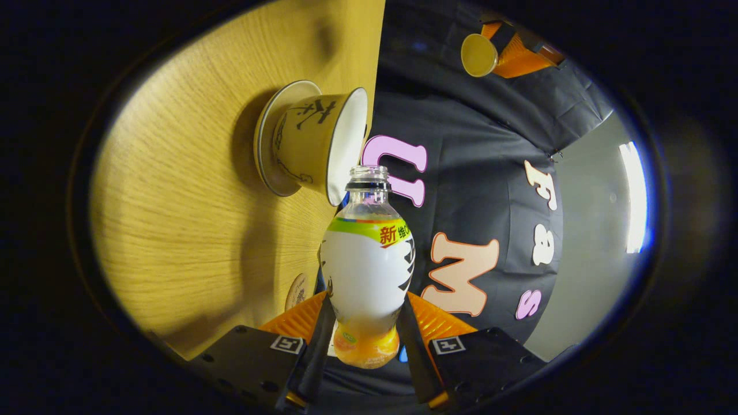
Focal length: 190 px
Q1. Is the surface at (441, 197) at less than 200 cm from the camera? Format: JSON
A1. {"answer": true}

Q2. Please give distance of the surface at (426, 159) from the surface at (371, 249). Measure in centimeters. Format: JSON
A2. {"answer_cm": 67.9}

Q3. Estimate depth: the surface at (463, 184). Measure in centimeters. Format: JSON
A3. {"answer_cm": 67.7}

